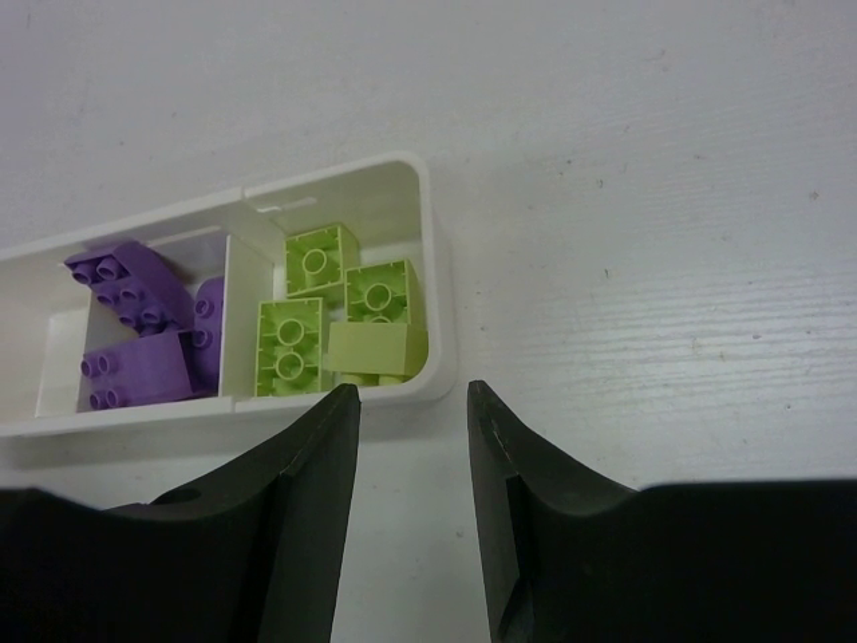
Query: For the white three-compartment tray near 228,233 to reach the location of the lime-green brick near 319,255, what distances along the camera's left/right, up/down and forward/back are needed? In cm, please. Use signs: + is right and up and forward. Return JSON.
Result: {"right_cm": 4.3, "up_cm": -1.0, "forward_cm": 0.3}
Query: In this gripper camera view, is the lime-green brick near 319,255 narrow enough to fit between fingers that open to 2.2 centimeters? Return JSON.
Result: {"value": false}
